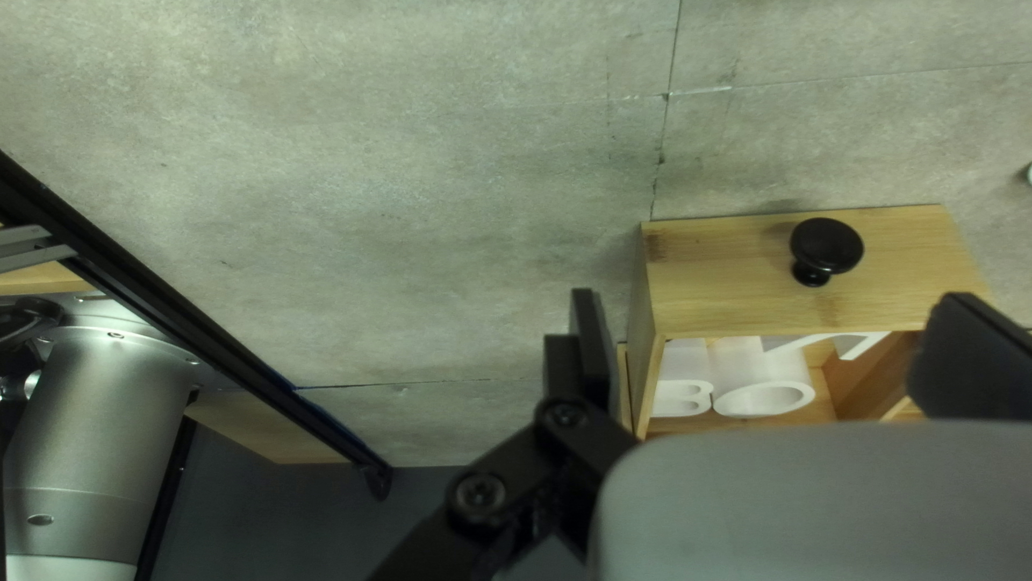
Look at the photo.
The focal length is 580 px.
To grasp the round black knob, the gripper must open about 3.0 centimetres.
